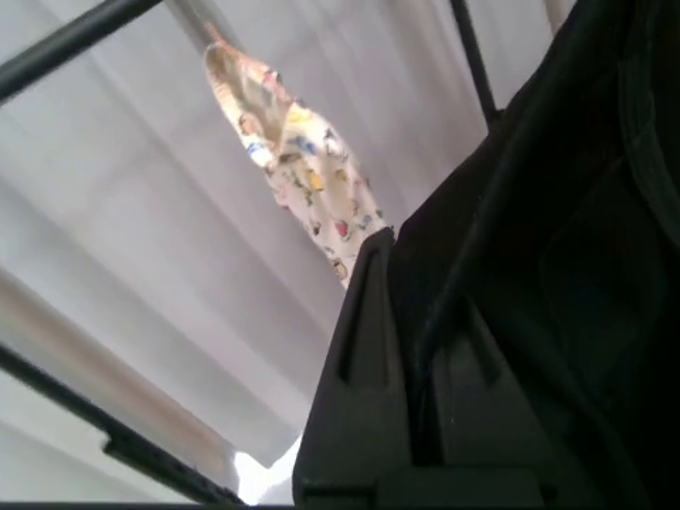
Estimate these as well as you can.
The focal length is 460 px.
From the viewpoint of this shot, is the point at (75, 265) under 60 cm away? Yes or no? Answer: No
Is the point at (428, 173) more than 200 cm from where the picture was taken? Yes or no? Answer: No
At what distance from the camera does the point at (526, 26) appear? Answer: Depth: 110.8 cm.
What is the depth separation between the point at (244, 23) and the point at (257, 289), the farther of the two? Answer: Around 23.9 cm deeper.
